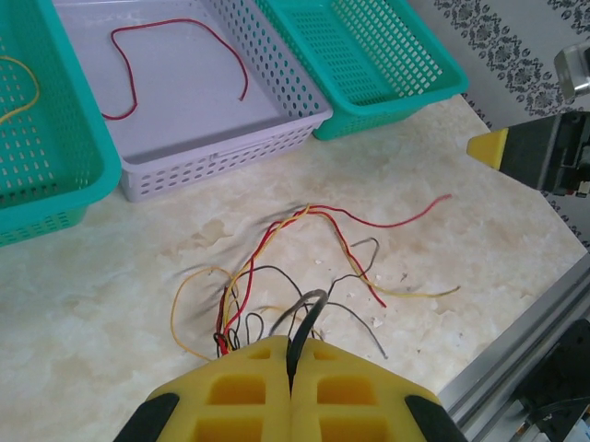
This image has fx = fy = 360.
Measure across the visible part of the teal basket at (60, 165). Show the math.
Physical size ≈ 18.9 cm
Opposite edges: (60, 21), (60, 228)
Apparent size = 228 − 21 = 207 px
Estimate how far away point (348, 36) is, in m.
0.66
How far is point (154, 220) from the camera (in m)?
0.39
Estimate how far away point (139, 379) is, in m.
0.32
